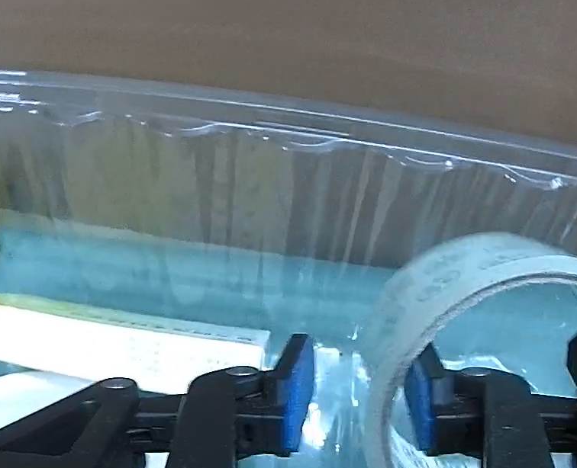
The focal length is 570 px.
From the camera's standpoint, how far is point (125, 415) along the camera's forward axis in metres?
0.09

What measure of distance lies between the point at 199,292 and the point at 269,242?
55mm

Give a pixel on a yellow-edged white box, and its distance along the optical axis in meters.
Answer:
(108, 341), 0.192 meters

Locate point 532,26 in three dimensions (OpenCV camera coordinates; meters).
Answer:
(0.081, -0.071, 0.172)

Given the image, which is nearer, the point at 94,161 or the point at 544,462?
the point at 544,462

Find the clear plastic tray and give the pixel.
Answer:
(261, 128)

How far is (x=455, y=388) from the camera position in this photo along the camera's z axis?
3.99 inches

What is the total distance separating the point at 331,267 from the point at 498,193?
78mm

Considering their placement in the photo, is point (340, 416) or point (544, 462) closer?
point (544, 462)

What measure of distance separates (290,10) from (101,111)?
7.4 cm

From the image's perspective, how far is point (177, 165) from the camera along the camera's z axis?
20.4 cm

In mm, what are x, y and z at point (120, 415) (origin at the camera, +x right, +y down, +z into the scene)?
(-28, 30, 88)

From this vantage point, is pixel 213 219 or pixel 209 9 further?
pixel 213 219

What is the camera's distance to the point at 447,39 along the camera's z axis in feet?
0.60

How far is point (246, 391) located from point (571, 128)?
6.72 inches

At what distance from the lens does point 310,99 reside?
21.3 centimetres

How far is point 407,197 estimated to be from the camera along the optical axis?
205mm

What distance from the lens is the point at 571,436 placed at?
8.4 cm

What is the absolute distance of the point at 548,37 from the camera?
6.86 inches
